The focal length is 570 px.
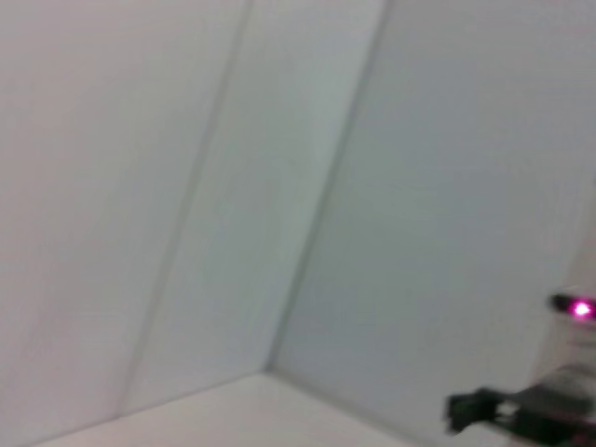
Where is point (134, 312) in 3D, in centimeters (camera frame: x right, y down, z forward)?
(-16.6, 9.1, 60.4)

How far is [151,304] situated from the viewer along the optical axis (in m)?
0.63

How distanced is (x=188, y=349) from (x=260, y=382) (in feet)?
0.81

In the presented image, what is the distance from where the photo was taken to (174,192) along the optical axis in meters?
0.60

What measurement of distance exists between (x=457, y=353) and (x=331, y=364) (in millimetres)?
201

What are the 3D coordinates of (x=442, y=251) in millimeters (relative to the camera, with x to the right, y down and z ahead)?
(238, 40, 896)

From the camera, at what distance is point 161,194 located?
1.913 feet

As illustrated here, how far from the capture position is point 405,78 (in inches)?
36.55

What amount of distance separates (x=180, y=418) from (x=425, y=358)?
1.309 ft

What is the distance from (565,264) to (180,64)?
631 mm

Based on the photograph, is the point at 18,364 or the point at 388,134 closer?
the point at 18,364

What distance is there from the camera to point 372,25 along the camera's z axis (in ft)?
3.05

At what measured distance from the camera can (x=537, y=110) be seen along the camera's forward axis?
2.860ft

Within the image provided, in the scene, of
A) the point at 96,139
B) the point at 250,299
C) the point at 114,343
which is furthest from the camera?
the point at 250,299

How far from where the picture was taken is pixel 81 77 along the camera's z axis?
452mm

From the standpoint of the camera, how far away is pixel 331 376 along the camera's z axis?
3.078ft

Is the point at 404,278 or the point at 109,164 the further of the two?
the point at 404,278

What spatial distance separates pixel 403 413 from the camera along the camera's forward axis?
0.90 m

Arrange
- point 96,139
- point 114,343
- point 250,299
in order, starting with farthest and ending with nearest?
point 250,299 > point 114,343 > point 96,139

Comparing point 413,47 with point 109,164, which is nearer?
point 109,164

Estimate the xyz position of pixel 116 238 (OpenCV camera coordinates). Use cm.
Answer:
(-16.7, 1.2, 54.4)

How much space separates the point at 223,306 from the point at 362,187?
0.32 meters

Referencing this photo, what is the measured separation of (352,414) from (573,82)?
2.032 ft
